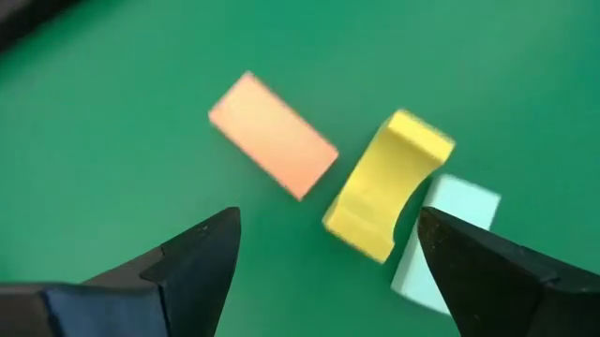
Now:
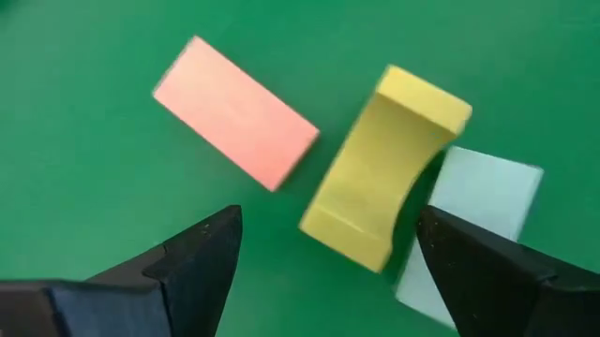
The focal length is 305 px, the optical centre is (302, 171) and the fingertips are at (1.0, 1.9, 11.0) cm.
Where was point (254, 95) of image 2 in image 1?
[290, 121]
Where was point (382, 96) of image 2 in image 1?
[389, 130]
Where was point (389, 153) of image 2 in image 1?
[395, 173]
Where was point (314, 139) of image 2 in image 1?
[335, 160]
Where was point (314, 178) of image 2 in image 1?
[332, 192]
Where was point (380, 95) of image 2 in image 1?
[388, 129]
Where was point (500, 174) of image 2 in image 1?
[474, 194]
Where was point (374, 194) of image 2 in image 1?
[382, 203]
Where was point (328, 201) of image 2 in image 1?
[346, 205]
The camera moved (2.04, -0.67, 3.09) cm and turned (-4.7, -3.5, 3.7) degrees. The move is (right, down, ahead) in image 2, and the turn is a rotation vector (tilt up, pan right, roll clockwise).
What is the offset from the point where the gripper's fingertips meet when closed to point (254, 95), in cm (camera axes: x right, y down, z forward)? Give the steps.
Match in image 1: (290, 121)
Lens distortion: small
Corrected for the turn = (290, 121) rotated by (4.7, 3.5, -3.7) degrees = (305, 95)
Disparity in x = 305 − 254 = 51 px
Pixels from centre = 305 − 302 = 3 px
Depth = (focal length × move right − pixels from centre × move ahead) ÷ disparity = (305 × 2.04 − 3 × 3.09) ÷ 51 = (622.2 − 9.27) ÷ 51 = 612.93 ÷ 51 = 12.0 cm
Right of the camera = (x − centre x) × depth ÷ focal length = (254 − 302) × 12.0 ÷ 305 = -1.9 cm
Down from the camera = (y − centre y) × depth ÷ focal length = (95 − 171) × 12.0 ÷ 305 = -3.0 cm
From the fingertips = (right, down, depth) − fingertips = (-1.9, -3.0, 12.0) − (1.0, 1.9, 11.0) = (-2.9, -4.9, 1.0) cm
Is that point where the fingertips would close? no
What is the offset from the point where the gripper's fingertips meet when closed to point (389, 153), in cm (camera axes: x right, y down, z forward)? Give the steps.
Match in image 1: (395, 173)
Lens distortion: small
Corrected for the turn = (395, 173) rotated by (4.7, 3.5, -3.7) degrees = (415, 141)
Disparity in x = 415 − 389 = 26 px
Pixels from centre = 415 − 302 = 113 px
Depth = (focal length × move right − pixels from centre × move ahead) ÷ disparity = (305 × 2.04 − 113 × 3.09) ÷ 26 = (622.2 − 349.17) ÷ 26 = 273.03 ÷ 26 = 10.5 cm
Right of the camera = (x − centre x) × depth ÷ focal length = (389 − 302) × 10.5 ÷ 305 = 3.0 cm
Down from the camera = (y − centre y) × depth ÷ focal length = (153 − 171) × 10.5 ÷ 305 = -0.6 cm
From the fingertips = (right, down, depth) − fingertips = (3.0, -0.6, 10.5) − (1.0, 1.9, 11.0) = (2.0, -2.5, -0.5) cm
Is that point where the fingertips would close? no
